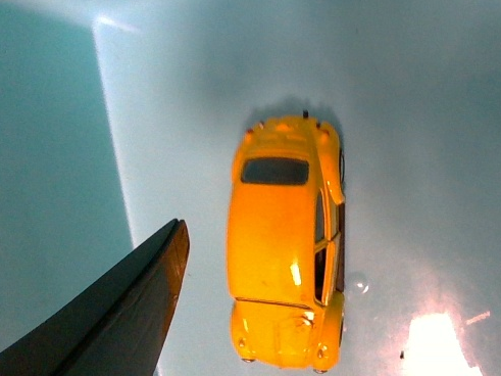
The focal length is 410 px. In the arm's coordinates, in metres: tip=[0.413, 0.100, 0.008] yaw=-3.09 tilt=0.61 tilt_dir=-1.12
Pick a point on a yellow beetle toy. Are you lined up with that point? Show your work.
Yellow beetle toy: pixel (285, 253)
Going straight down, the gripper lands at: (372, 192)
Error right in the image ≈ -0.027 m
Error up in the image ≈ -0.020 m
Image right, in the arm's axes = (cos(yaw), sin(yaw)) = (cos(-3.09), sin(-3.09)) = (-0.999, -0.052)
Image up, in the arm's axes = (-sin(yaw), cos(yaw)) = (0.052, -0.999)
Move = error right × image right + error up × image up = -0.027 × (-0.999, -0.052) + (-0.020) × (0.052, -0.999) = (0.026, 0.021) m
Target = tip + move = (0.413, 0.100) + (0.026, 0.021) = (0.439, 0.121) m
Length of the move = √(0.026² + 0.021²) = 0.033 m
Lined up (within 0.02 m)? 0.033 ≥ 0.02, so no
